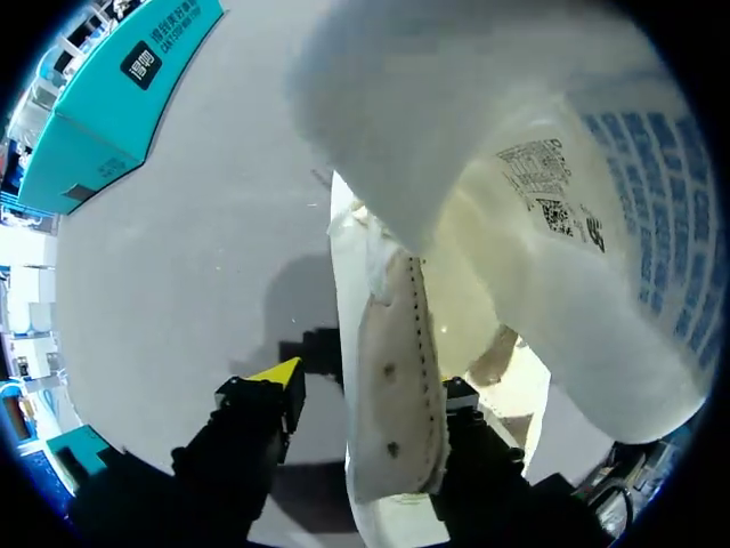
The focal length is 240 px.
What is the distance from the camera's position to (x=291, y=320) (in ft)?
0.486

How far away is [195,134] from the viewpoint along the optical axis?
0.526 feet

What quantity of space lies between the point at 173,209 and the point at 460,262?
0.751 ft

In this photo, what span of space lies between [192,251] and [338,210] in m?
0.117

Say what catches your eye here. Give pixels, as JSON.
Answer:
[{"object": "tongue", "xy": [536, 206]}]

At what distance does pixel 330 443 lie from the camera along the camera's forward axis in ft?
0.467

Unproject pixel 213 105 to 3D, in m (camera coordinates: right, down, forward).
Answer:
(-0.140, -0.164, 0.162)

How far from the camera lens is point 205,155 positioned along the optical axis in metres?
0.158

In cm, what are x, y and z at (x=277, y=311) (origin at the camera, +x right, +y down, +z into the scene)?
(-5.1, 2.4, 14.9)

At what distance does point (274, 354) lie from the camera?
0.484ft

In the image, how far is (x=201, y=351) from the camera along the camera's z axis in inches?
5.87

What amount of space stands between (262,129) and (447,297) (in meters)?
0.186

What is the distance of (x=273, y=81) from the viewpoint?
16.0cm

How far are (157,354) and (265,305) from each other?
127 mm

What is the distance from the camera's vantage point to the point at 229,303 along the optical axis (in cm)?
15.0
